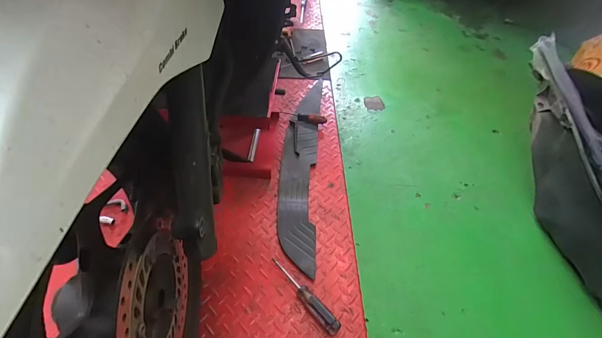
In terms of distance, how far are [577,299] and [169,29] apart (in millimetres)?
1037

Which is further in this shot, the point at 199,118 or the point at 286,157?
the point at 286,157

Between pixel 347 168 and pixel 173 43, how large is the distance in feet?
2.787

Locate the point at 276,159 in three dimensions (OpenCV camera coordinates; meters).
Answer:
(-0.067, -0.024, 0.872)

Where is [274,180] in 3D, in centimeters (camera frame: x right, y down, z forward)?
(-6.6, 3.0, 82.3)

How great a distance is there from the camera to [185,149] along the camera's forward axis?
364 mm

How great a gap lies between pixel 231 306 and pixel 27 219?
0.541 meters

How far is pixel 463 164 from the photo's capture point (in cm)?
105.3

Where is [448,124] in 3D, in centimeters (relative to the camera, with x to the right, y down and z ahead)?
(55.9, -16.8, 122.9)

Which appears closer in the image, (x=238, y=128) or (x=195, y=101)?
(x=195, y=101)

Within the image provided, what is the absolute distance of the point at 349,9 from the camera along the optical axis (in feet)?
5.776

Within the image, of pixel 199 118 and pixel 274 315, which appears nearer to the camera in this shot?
pixel 199 118

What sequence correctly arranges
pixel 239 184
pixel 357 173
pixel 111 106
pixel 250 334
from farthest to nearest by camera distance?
1. pixel 357 173
2. pixel 239 184
3. pixel 250 334
4. pixel 111 106

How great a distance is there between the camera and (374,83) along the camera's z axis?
136.5cm

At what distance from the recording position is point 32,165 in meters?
0.151

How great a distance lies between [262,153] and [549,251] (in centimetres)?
80.2

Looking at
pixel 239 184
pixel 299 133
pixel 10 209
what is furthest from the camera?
pixel 299 133

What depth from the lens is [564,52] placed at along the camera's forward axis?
1399 mm

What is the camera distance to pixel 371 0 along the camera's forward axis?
6.041ft

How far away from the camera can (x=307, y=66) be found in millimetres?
1153

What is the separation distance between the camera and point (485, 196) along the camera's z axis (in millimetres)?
969

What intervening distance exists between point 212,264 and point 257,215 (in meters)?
0.148

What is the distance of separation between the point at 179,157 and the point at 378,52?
4.364 feet
